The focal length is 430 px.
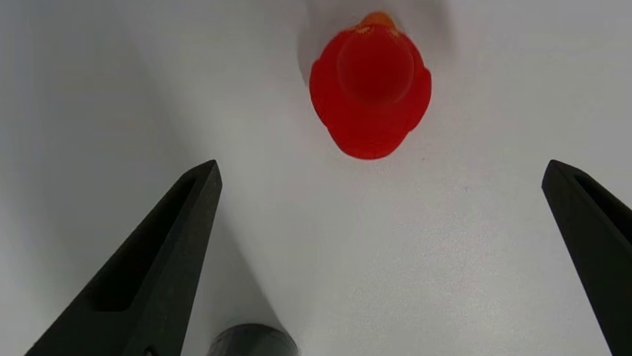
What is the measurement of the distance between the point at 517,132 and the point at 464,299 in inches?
3.38

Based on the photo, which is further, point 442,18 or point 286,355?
point 286,355

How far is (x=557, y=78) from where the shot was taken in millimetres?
176

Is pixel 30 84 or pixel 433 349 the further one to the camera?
pixel 433 349

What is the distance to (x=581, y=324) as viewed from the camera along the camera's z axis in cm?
20.6

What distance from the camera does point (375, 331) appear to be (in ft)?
0.71

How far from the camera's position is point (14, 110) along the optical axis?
0.20 m

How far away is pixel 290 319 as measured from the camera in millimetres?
218

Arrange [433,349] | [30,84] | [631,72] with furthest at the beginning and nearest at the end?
[433,349]
[30,84]
[631,72]

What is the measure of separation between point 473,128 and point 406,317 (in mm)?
100

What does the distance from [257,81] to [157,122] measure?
4.8 cm

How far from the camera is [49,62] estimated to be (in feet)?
0.63

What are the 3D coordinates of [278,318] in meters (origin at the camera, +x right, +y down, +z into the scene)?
(-0.019, 0.072, 0.219)

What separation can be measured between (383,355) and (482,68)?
0.15 m

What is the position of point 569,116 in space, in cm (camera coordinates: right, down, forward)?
(11.2, -2.7, 17.9)

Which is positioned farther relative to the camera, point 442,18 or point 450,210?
point 450,210

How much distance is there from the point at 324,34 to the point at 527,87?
9.0 cm

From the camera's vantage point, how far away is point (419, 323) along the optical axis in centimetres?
21.3

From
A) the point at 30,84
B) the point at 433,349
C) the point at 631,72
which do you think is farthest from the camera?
the point at 433,349

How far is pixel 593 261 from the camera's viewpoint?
0.09 metres

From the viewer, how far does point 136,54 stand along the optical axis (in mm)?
189

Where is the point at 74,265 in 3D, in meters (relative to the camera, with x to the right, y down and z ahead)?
(-0.118, 0.043, 0.219)

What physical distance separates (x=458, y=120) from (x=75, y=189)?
177 millimetres
